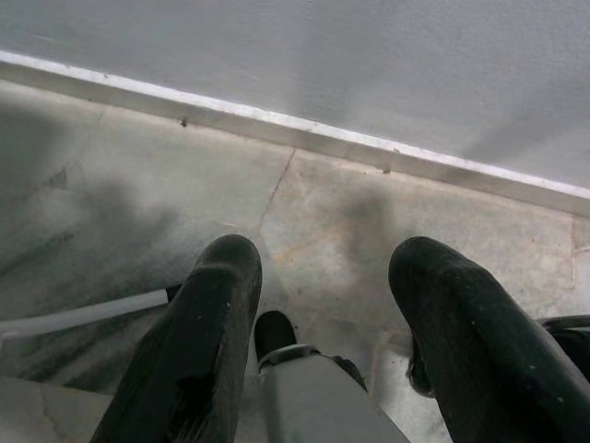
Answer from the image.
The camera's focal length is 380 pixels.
<question>Range to the white skirting at pixel (304, 134)? [meters] Just the number.</question>
<answer>0.631</answer>
<question>Judging from the image, how far is the spot at (275, 116) from the tiled floor at pixel (138, 184)? [meters] Just the number.</question>
<answer>0.273</answer>
<question>Measure the straight-line distance from the white skirting at pixel (304, 134) to the spot at (434, 383). [meters] Just the number.</question>
<answer>0.580</answer>
<question>Find the depth of the tiled floor at pixel (138, 184). [meters] Just the number.</question>
<answer>0.662</answer>
<question>Of the spot at (526, 108) and the spot at (275, 116), which sits deeper in the scene?</question>
<answer>spot at (275, 116)</answer>
<question>Say the depth of the spot at (434, 383). [meters] Just the number.</question>
<answer>0.081</answer>
<question>Would you say the spot at (121, 310) sits under 0.4 meters away from the camera? Return a boolean.</question>
<answer>False</answer>
